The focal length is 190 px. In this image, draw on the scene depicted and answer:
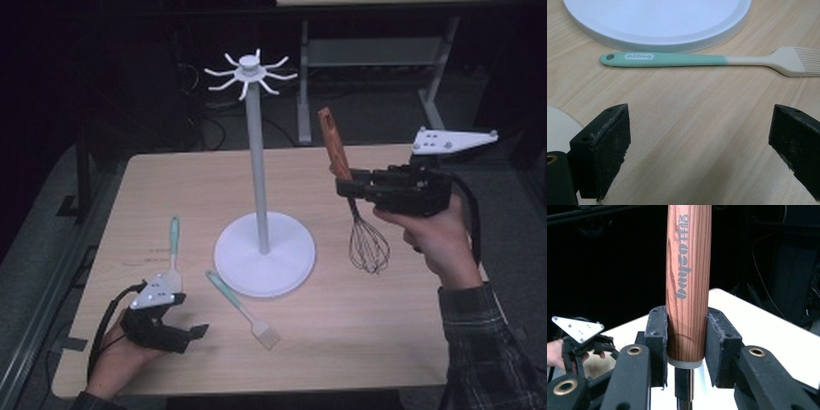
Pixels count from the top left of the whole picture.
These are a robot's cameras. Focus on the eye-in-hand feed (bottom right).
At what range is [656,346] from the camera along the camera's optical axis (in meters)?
0.073

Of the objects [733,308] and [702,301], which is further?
[733,308]

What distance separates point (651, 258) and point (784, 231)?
84.2 cm

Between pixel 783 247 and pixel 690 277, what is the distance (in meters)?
1.427

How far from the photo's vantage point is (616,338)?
554 millimetres

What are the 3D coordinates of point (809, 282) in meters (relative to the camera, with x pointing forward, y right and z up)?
(1.276, 0.811, 0.163)

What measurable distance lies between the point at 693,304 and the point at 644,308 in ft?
4.251

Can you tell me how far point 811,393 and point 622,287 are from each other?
4.044ft

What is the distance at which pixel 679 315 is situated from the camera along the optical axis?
0.091 meters

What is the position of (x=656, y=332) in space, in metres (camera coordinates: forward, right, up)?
(0.076, -0.011, -0.010)

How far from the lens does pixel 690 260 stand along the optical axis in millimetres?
88

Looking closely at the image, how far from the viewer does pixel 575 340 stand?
34.2cm

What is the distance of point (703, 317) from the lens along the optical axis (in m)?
0.094

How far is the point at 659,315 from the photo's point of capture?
0.303ft

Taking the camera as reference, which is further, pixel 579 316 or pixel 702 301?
pixel 579 316

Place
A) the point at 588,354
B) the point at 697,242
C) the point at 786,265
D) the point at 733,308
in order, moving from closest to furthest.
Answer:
the point at 697,242, the point at 588,354, the point at 733,308, the point at 786,265

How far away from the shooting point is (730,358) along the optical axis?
76 mm
